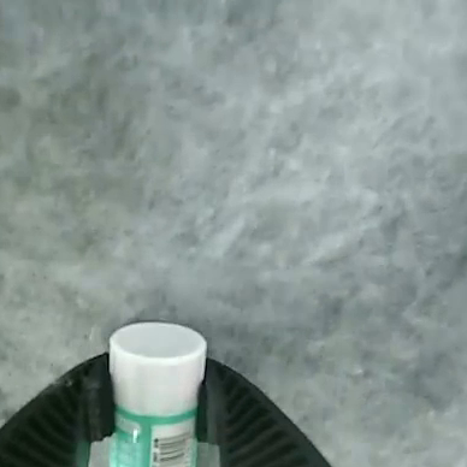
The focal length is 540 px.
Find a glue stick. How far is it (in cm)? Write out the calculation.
Pixel: (155, 358)
Endpoints: (111, 449), (196, 451)
Apparent span = √((196 − 111)² + (451 − 449)²) = 85 px
True span ≈ 1.8 cm
Distance = focal length × true span ÷ apparent span = 540 × 1.8 ÷ 85 = 11.4 cm
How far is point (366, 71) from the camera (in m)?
0.10
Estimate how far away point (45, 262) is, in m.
0.11
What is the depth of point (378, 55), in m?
0.10
